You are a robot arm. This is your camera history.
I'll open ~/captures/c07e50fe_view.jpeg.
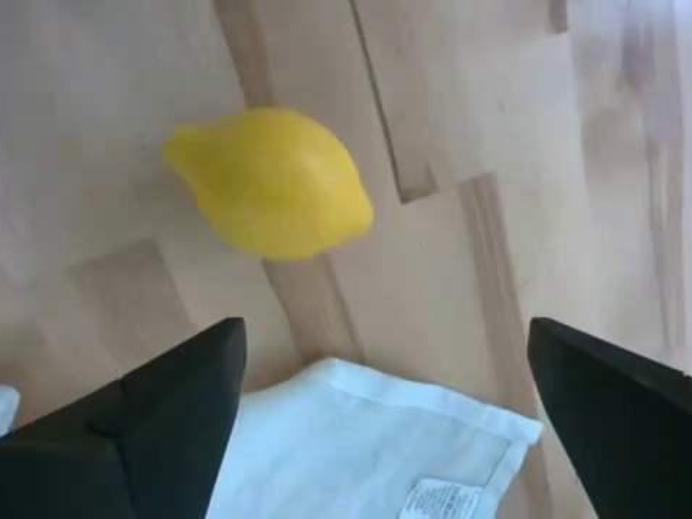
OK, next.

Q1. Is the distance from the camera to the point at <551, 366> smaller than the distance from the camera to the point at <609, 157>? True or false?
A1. True.

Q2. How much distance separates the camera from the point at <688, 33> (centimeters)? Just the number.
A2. 20.2

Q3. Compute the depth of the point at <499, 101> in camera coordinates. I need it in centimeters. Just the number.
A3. 18.3

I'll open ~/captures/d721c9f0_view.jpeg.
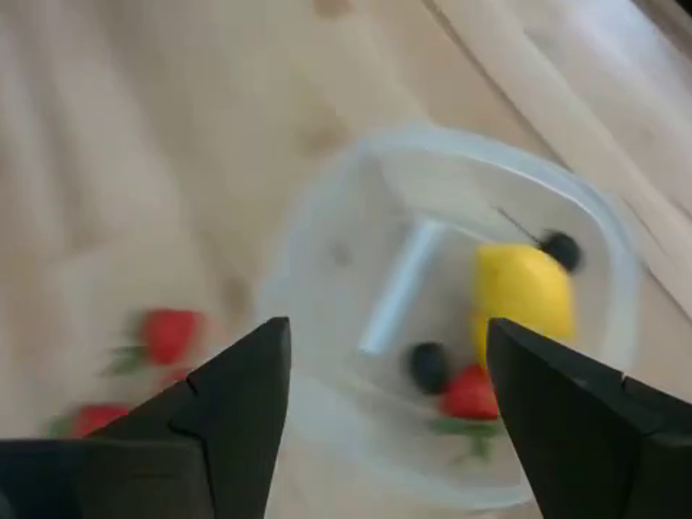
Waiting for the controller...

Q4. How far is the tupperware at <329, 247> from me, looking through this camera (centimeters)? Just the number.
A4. 27.7

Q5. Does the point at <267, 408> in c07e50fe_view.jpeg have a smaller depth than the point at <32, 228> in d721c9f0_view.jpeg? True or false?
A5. True.

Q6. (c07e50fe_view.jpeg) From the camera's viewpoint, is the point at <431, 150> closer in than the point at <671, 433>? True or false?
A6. False.

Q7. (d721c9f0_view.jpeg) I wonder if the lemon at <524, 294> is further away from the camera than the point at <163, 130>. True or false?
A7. False.

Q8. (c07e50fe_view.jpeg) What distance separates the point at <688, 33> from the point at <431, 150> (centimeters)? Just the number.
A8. 13.5

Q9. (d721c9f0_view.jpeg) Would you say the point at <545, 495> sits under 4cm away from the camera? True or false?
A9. False.

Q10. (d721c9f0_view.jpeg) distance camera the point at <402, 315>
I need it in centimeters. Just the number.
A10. 26.0

